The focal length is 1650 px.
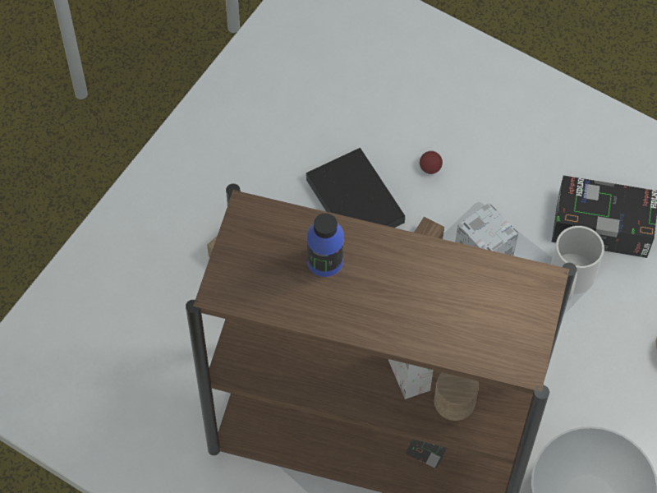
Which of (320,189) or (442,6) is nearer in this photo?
(320,189)

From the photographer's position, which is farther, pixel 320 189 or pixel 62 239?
pixel 62 239

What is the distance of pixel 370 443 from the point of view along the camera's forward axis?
8.456 feet

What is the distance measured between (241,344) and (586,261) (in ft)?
2.195

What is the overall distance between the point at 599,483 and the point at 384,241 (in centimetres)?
62.5

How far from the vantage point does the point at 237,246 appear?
86.23 inches

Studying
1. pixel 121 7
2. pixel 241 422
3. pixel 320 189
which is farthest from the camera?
pixel 121 7

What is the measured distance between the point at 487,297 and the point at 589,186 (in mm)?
650

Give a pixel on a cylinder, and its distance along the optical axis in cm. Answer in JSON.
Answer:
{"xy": [455, 396], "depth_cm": 228.9}

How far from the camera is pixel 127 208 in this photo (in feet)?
9.170

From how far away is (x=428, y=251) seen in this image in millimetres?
2188

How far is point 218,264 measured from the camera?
217.8cm

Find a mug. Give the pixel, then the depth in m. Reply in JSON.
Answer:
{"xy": [580, 253], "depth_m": 2.747}

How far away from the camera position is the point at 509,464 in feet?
8.405

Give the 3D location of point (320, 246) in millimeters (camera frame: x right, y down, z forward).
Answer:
(-10, -1, 2105)

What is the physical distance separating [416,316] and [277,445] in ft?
1.712

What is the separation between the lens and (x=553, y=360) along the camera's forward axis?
2.664m

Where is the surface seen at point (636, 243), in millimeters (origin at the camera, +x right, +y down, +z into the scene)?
(507, -5, 2720)

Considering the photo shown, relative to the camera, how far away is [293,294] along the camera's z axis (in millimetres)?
2157
